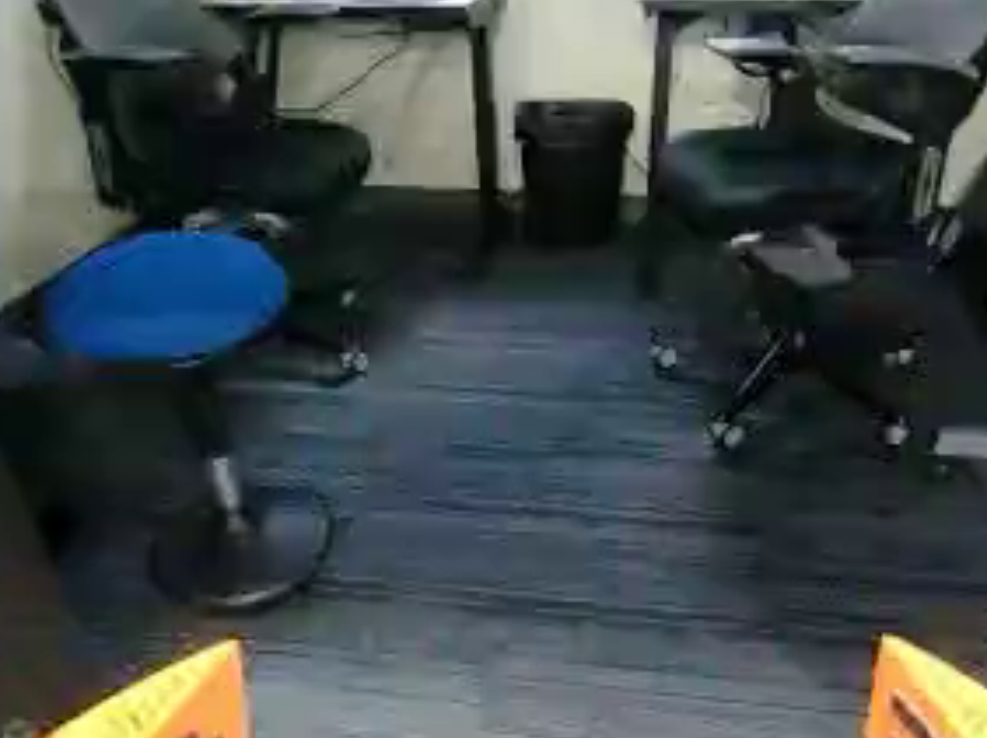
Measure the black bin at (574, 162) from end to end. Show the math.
Physical size ~ 42.6 cm
Edge pixels: (574, 99), (574, 243)
Size in pixels = 243 - 99 = 144 px
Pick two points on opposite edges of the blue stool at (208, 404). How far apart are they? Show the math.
Physical size ~ 59.8 cm
Edge pixels: (133, 240), (296, 592)
Size in pixels = sqrt((296 - 133)**2 + (592 - 240)**2) = 388 px
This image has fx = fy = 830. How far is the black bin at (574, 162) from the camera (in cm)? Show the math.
Depth = focal length * physical size / size in pixels = 830 * 42.6 / 144 = 245.5 cm
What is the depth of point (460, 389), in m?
1.98
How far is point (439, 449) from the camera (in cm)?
178.2
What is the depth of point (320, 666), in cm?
131.3
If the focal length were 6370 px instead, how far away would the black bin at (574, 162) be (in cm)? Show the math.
Depth = focal length * physical size / size in pixels = 6370 * 42.6 / 144 = 1884.5 cm
